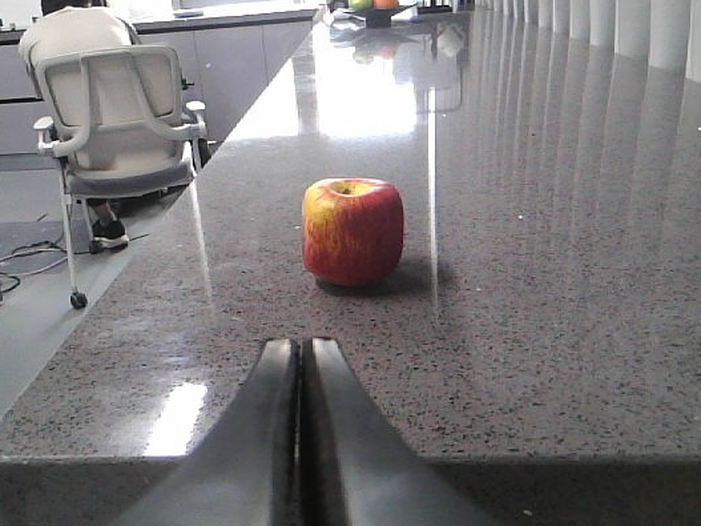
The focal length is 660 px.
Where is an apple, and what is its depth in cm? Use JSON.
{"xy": [351, 233], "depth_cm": 40.0}
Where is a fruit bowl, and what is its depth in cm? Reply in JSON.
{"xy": [375, 5], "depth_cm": 222.7}
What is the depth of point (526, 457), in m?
0.271
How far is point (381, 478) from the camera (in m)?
0.077
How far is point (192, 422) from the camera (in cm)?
31.1
